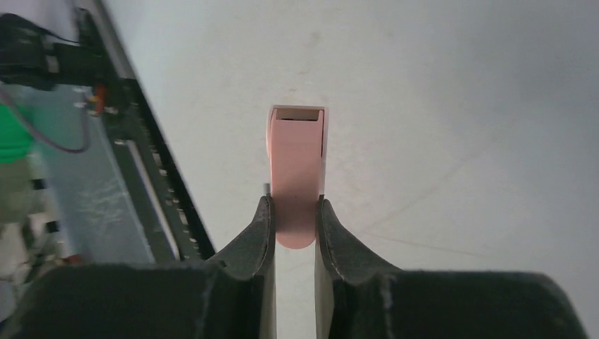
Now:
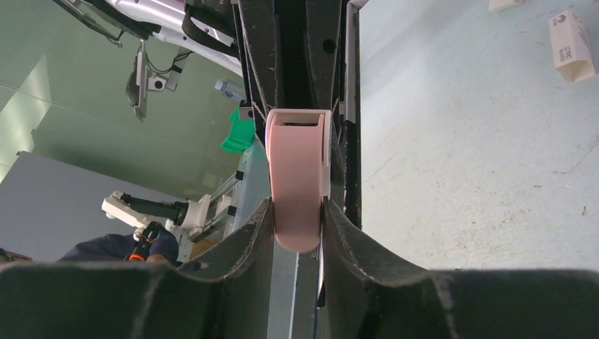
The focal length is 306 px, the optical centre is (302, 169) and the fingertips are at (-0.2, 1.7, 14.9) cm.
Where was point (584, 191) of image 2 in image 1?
[321, 82]
